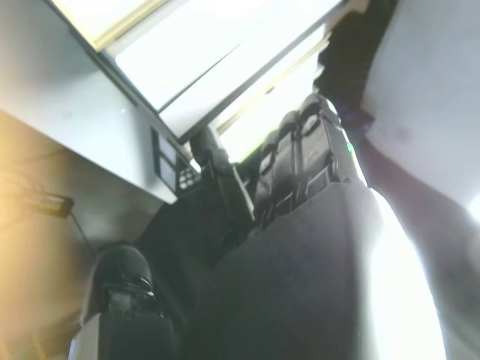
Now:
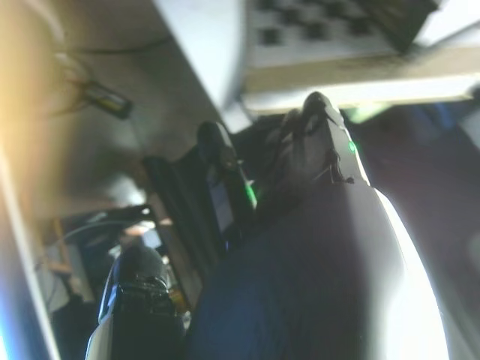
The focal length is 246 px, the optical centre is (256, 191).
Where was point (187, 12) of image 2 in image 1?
[62, 124]
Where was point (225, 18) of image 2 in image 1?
[106, 117]
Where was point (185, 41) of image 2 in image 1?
[74, 146]
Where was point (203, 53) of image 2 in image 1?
[99, 150]
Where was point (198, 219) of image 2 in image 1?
[170, 299]
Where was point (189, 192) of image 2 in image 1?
[155, 272]
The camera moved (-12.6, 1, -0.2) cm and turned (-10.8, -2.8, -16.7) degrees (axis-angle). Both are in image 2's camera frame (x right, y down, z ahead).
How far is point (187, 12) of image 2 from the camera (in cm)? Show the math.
Same point in image 1: (62, 124)
Lens distortion: small
With the camera's turn undone = (62, 124) rotated by (10.8, 2.8, 16.7) degrees = (99, 19)
Disparity in x = 99 - 187 = -88 px
Pixels from centre = 99 - 256 = -157 px
Depth = (focal length * move right - pixels from centre * move ahead) / disparity = (246 * (-12.6) - (-157) * (-0.2)) / (-88) = (-3099.6 - 31.4) / (-88) = -3131 / (-88) = 35.6 cm
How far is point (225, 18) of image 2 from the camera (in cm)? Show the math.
Same point in image 1: (106, 117)
Lens distortion: small
With the camera's turn undone = (106, 117) rotated by (10.8, 2.8, 16.7) degrees = (145, 24)
Disparity in x = 145 - 225 = -80 px
Pixels from centre = 145 - 256 = -111 px
Depth = (focal length * move right - pixels from centre * move ahead) / disparity = (246 * (-12.6) - (-111) * (-0.2)) / (-80) = (-3099.6 - 22.2) / (-80) = -3121.8 / (-80) = 39.0 cm
